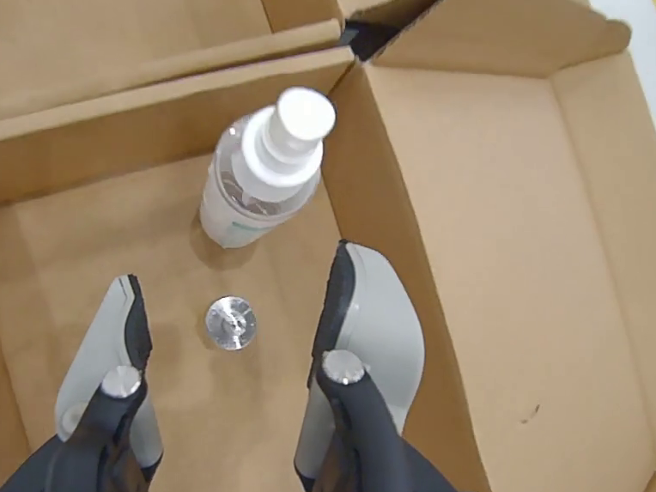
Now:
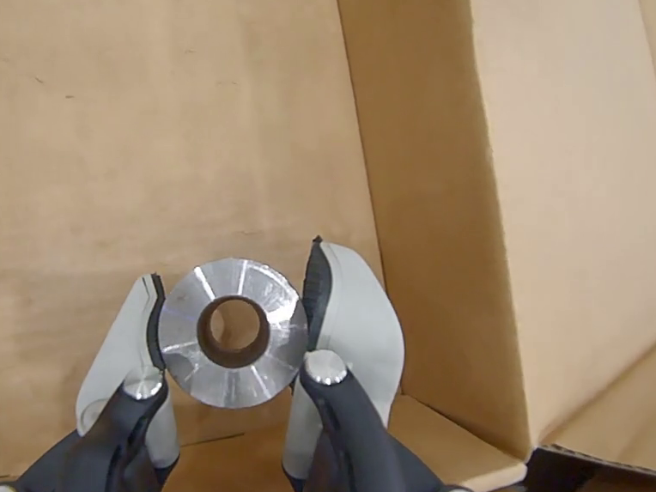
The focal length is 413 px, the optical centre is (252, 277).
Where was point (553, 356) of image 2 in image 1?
out of view
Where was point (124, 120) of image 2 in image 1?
out of view
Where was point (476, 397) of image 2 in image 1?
[314, 21]
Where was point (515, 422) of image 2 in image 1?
[330, 8]
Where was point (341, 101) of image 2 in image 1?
out of view
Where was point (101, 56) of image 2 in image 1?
out of view
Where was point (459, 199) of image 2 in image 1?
out of view
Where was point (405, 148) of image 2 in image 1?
out of view
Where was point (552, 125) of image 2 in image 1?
out of view
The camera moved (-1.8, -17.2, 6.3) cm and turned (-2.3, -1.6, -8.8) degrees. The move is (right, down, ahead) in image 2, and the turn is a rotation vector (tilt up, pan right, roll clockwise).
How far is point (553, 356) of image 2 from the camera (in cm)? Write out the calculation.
Match in image 1: out of view, so can't triangulate
Estimated depth ~ 12.4 cm
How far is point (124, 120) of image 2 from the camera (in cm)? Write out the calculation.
Match in image 1: out of view, so can't triangulate
Estimated depth ~ 16.5 cm
